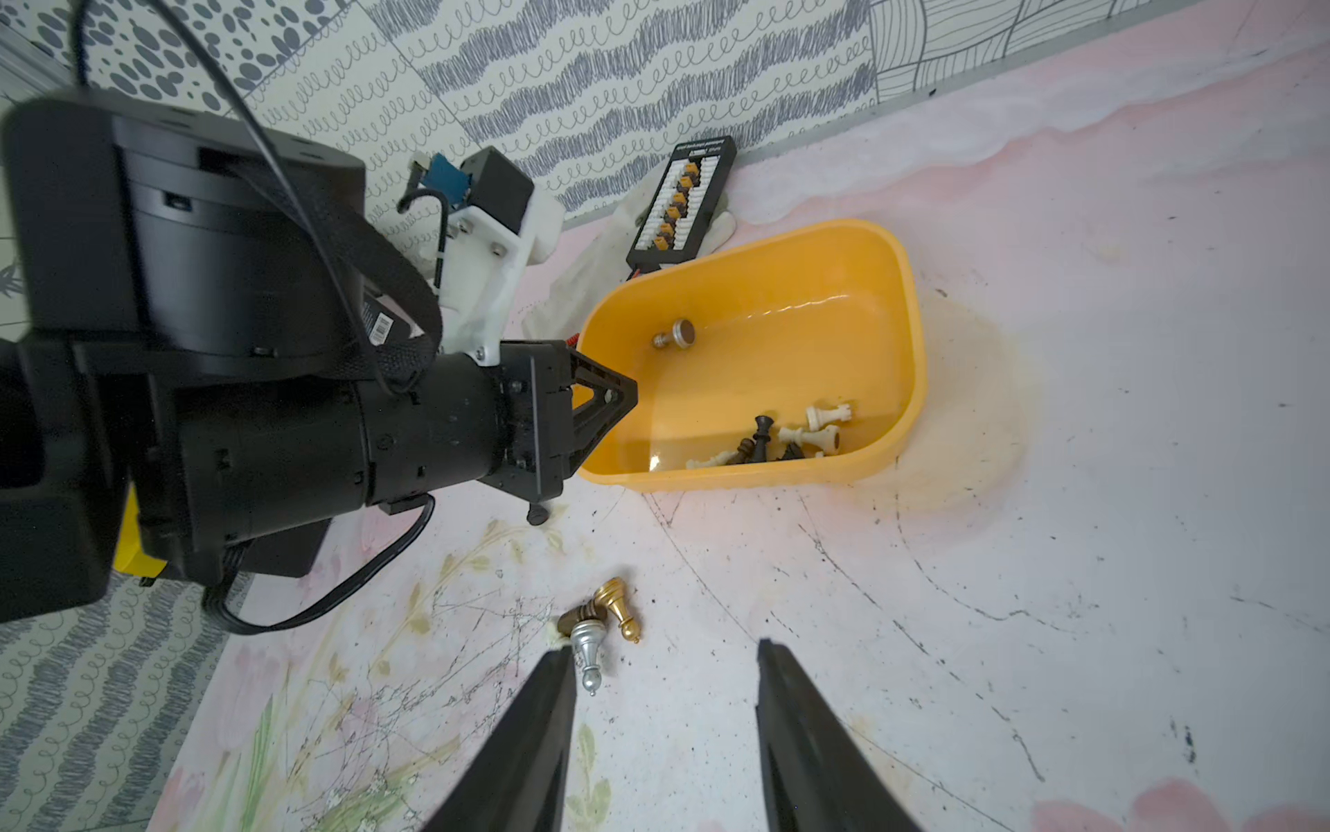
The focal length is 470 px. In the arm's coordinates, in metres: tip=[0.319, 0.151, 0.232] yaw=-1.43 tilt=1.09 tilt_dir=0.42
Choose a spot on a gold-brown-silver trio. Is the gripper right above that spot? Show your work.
Gold-brown-silver trio: pixel (600, 625)
Spot straight below the gripper: (834, 703)
Offset right in the picture ≈ -0.150 m
Offset up in the picture ≈ 0.045 m
Picture right, in the arm's axes = (cos(yaw), sin(yaw)) = (cos(-1.43), sin(-1.43)) = (0.140, -0.990)
Picture up, in the arm's axes = (-sin(yaw), cos(yaw)) = (0.990, 0.140)
Move = offset right × picture right + offset up × picture up = -0.150 × (0.140, -0.990) + 0.045 × (0.990, 0.140) = (0.024, 0.155) m
Target = tip + move = (0.319, 0.151) + (0.024, 0.155) = (0.343, 0.306) m
Length of the move = √(0.024² + 0.155²) = 0.157 m
Lined up (within 0.02 m)? 0.157 ≥ 0.02, so no
